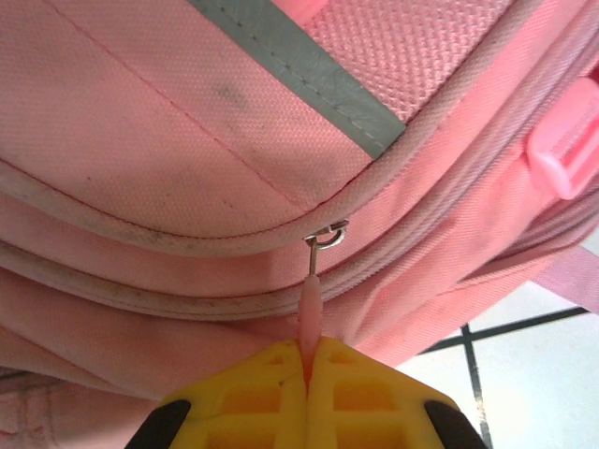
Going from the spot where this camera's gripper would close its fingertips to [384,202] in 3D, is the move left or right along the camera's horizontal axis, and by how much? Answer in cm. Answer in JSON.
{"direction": "right", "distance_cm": 2.1}

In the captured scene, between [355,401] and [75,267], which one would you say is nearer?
[355,401]

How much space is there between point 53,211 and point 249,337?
0.202 feet

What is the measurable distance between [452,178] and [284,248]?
1.89 inches

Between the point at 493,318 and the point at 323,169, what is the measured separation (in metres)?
0.122

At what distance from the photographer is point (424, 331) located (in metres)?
0.126

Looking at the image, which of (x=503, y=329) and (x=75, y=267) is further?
(x=503, y=329)

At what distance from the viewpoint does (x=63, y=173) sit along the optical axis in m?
0.081

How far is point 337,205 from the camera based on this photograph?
0.292 feet

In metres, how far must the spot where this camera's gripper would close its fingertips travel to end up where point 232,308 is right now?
0.025

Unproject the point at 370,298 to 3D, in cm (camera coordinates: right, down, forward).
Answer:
(2.1, 2.1, 10.8)

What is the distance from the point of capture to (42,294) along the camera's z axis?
10.2cm

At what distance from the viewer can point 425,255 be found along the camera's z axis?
110mm

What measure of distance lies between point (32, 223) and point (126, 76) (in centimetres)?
4.5

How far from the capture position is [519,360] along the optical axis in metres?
0.163

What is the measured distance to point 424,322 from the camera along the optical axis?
12.5cm

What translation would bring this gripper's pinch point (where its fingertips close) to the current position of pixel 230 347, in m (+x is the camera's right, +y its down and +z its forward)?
(-0.021, 0.001, 0.015)

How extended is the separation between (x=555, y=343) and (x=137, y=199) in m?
0.182

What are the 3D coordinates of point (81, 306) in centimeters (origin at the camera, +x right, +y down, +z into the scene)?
(-6.1, 2.2, 10.4)

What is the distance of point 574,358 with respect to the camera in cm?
16.6

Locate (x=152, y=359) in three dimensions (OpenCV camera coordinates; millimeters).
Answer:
(-42, 38, 105)

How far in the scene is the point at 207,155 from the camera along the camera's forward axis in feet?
0.273

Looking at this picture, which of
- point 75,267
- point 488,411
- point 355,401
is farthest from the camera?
point 488,411

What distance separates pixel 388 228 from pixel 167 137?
60 mm

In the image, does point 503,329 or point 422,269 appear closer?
point 422,269

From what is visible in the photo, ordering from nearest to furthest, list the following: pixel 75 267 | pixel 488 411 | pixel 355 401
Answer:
pixel 355 401, pixel 75 267, pixel 488 411

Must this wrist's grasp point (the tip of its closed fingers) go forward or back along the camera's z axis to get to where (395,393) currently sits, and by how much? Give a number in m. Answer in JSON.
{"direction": "back", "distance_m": 0.027}
